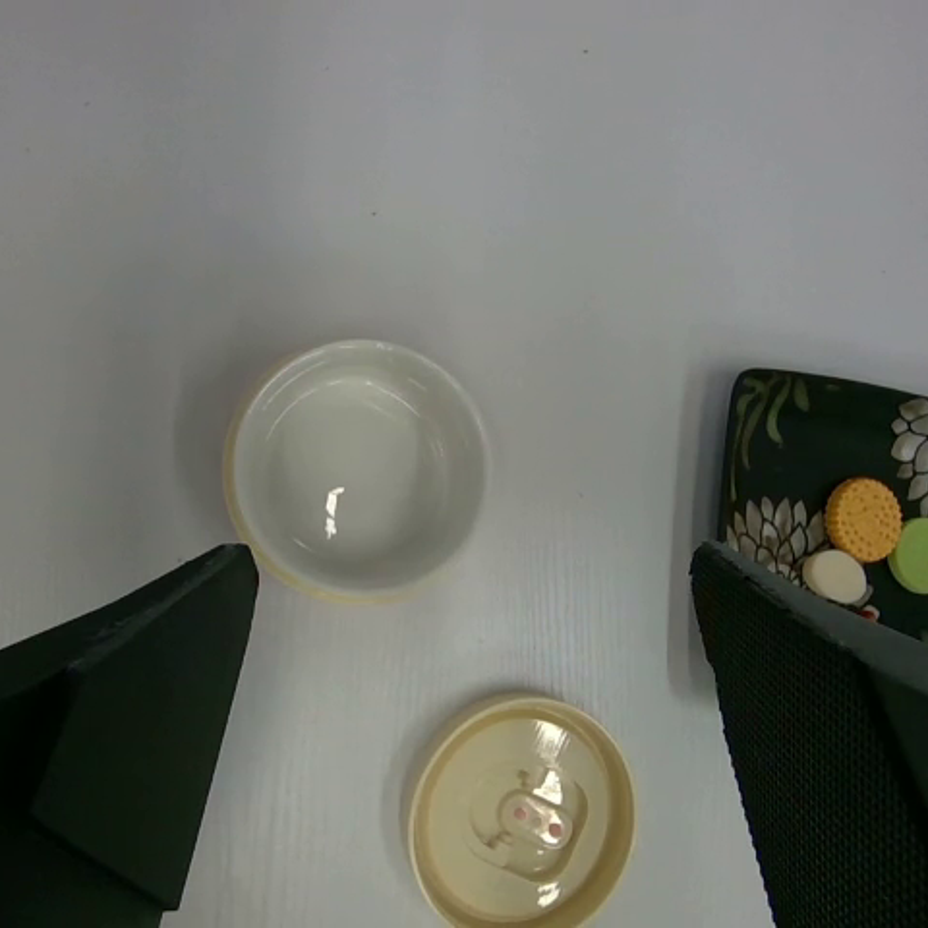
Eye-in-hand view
### Which is closer to the gripper's jaws: the orange round, or the cream round lid?
[1] the orange round
[2] the cream round lid
2

### gap between jaw tips and the black floral plate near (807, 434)?
[1] 141.6 centimeters
[2] 34.2 centimeters
[3] 16.8 centimeters
[4] 69.6 centimeters
2

